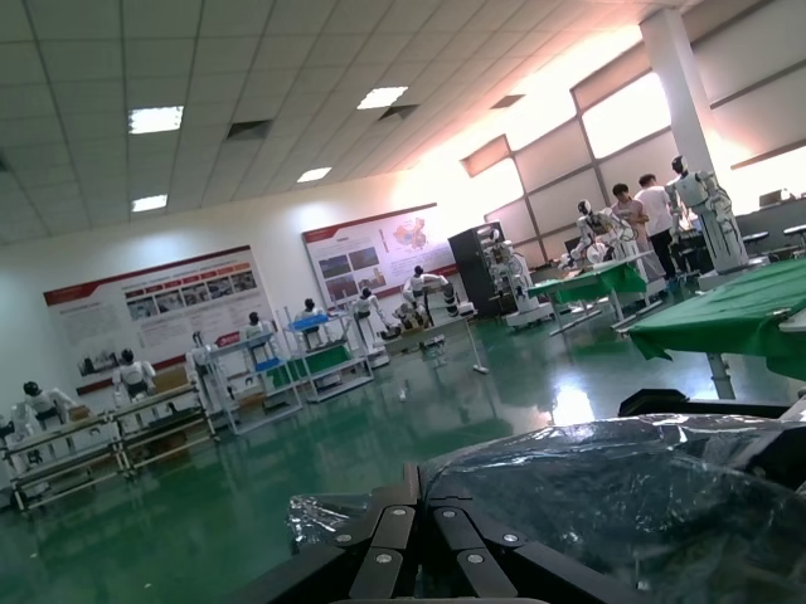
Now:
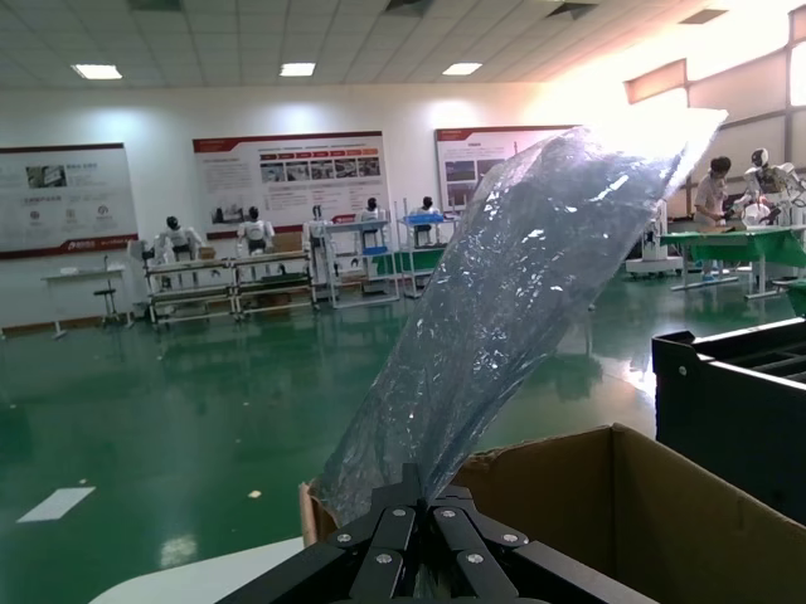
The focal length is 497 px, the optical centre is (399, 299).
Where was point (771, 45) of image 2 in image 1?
[566, 115]
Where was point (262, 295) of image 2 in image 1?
[153, 442]
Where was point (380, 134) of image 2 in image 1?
[249, 247]
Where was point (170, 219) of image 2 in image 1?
[28, 385]
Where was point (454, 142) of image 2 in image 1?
[322, 241]
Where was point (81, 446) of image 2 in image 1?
out of view
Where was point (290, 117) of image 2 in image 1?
[151, 250]
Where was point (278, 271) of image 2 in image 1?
[168, 410]
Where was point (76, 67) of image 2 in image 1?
out of view
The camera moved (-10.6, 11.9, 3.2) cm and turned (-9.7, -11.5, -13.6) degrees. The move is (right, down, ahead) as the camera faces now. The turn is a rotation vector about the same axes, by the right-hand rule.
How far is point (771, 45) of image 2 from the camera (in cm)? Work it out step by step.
In image 1: (566, 115)
Lens distortion: small
With the camera's turn undone = (566, 115) rotated by (9.7, 11.5, 13.6) degrees = (765, 54)
Shift in y = 54 - 45 = 9 px, too small to triangulate
Depth by eye: about 609.5 cm
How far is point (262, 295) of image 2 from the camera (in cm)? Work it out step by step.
In image 1: (153, 442)
Lens distortion: small
With the camera's turn undone = (153, 442) rotated by (9.7, 11.5, 13.6) degrees = (257, 304)
Shift in y = 304 - 295 = 9 px, too small to triangulate
Depth by eye: about 628.8 cm
